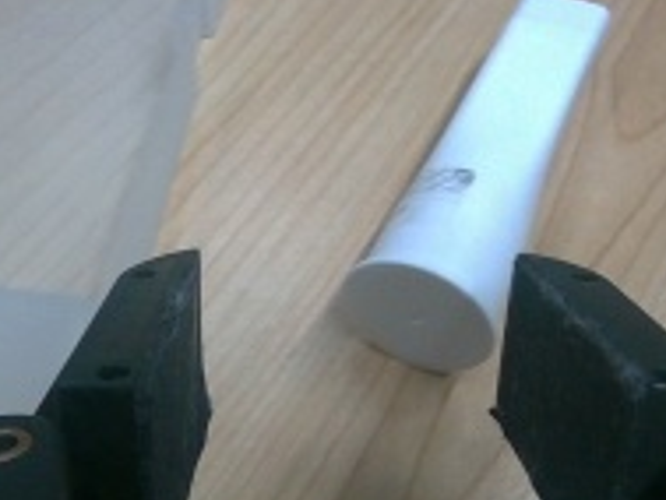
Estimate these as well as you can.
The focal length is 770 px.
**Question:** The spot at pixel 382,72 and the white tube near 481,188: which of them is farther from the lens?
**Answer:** the spot at pixel 382,72

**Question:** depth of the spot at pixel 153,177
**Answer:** roughly 16.5 centimeters

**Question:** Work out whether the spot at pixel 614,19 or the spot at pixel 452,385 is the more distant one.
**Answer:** the spot at pixel 614,19

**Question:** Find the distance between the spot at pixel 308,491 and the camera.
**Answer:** roughly 12.5 centimeters

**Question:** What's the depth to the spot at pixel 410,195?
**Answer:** roughly 13.7 centimeters

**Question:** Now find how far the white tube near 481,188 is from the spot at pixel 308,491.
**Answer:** roughly 5.9 centimeters

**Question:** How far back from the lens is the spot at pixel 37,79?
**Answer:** roughly 18.4 centimeters

